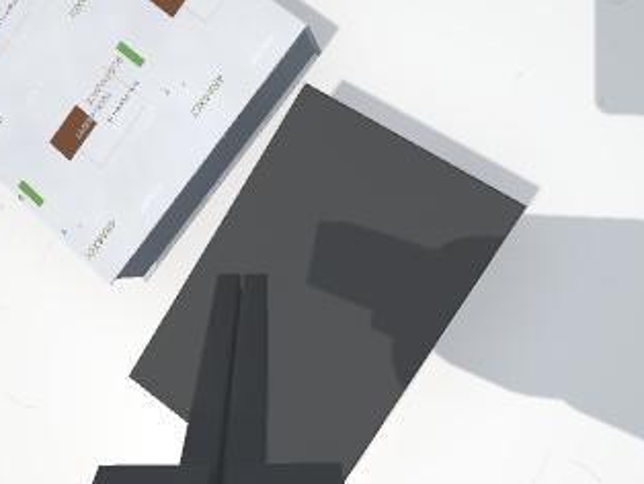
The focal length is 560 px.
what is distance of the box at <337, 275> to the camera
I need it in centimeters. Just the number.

19.3

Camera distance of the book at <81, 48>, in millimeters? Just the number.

217

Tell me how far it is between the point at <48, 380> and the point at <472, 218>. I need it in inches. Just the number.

7.9

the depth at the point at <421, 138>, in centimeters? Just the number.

22.3

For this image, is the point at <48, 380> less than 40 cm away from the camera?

Yes

